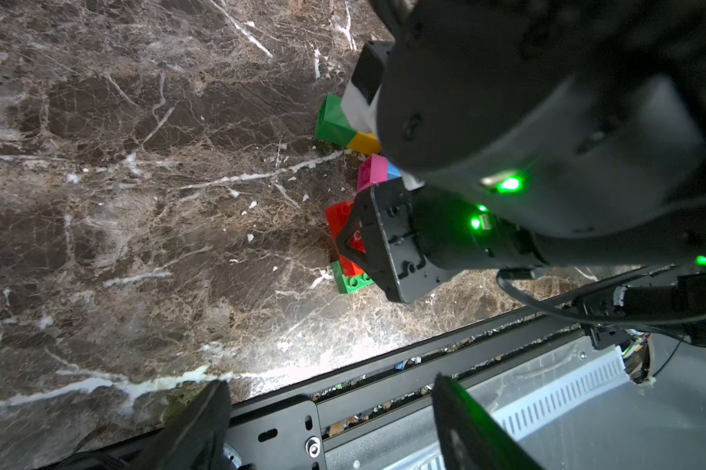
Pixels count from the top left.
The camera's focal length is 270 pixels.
Given a maximum fingertip travel of 0.08 meters, is the green block at pixel column 348, row 283 out of reach of the gripper? Reply YES or NO. YES
If the robot picked up the green block at pixel column 348, row 283, which way would it have to carry it in the image to reach the yellow brick at pixel column 365, row 143, down or up? up
Determine whether the gripper fingers lie to the left or right of the yellow brick at pixel column 365, row 143 in image coordinates. left
